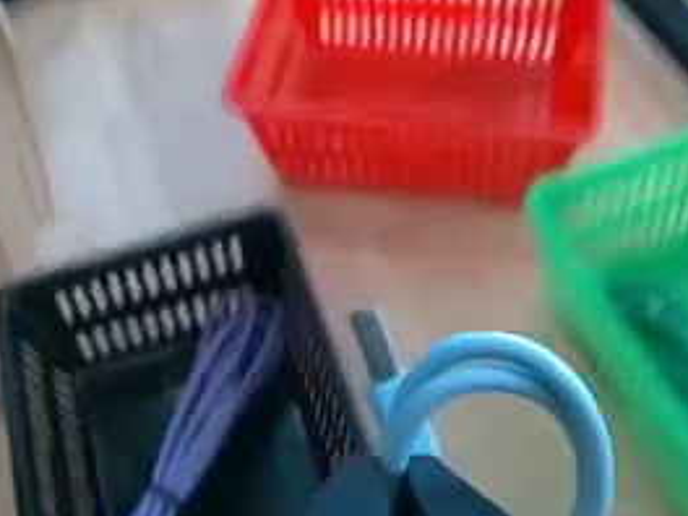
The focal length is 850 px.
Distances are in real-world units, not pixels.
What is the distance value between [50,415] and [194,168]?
0.158 metres

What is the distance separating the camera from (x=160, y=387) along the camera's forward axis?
1.128 ft

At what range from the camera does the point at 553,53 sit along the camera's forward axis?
16.93 inches

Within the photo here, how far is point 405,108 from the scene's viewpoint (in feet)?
1.412

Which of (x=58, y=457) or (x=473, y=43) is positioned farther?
(x=473, y=43)

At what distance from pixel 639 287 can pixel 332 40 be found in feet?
0.664

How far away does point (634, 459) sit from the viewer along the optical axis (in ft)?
1.047

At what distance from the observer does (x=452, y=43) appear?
1.444 feet

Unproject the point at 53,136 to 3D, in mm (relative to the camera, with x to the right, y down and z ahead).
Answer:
(-150, -62, 438)

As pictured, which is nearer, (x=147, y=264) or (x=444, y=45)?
(x=147, y=264)

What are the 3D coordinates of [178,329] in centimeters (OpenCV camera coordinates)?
(-6.9, 3.0, 34.9)

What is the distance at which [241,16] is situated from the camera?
484mm

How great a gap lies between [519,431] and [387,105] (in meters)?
0.183

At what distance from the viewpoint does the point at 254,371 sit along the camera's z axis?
0.318m

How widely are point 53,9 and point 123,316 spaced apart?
245 millimetres

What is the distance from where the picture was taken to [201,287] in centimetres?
34.0

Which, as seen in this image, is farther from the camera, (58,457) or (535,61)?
(535,61)

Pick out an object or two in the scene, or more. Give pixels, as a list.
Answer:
- white USB cable [517, 381]
